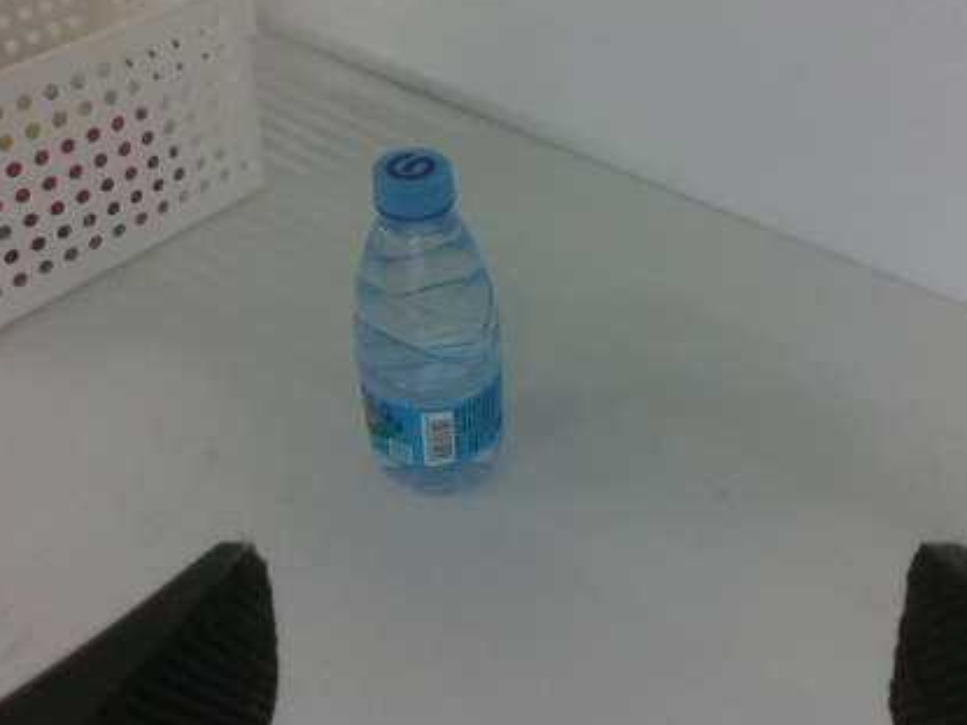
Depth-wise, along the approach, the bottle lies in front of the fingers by 299 millimeters.
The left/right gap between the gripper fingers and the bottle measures 52 millimeters left.
